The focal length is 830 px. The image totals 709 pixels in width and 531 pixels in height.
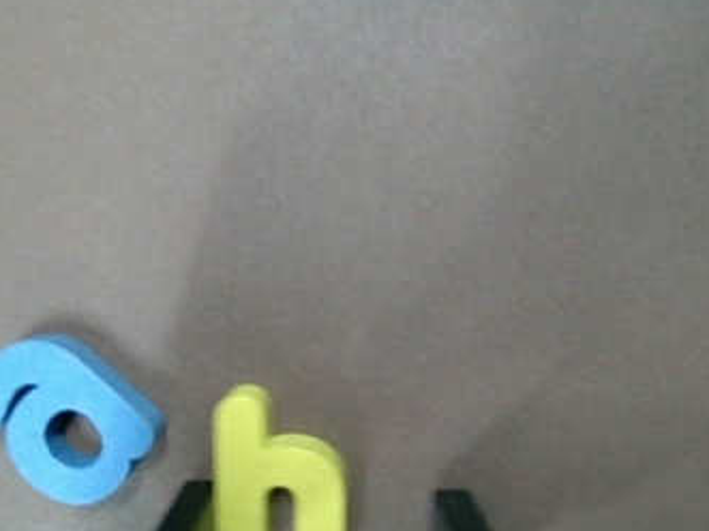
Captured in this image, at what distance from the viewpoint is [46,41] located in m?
0.154

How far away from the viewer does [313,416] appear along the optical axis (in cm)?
15.3

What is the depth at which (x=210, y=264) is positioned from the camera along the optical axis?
153 millimetres

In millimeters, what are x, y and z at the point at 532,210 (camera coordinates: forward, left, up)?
(147, -32, 10)

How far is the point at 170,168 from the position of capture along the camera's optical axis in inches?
6.02

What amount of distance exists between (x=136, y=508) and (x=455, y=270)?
0.243ft

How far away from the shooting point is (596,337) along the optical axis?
0.148 m

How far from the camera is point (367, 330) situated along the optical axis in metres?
0.151

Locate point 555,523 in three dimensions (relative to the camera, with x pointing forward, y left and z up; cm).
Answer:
(15.0, -3.7, -4.7)

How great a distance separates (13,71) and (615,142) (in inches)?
4.36

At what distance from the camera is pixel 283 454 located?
0.483 feet

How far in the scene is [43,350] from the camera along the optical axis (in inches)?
5.91

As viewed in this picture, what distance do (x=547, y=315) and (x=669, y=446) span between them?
0.105 feet

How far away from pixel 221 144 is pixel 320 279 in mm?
30
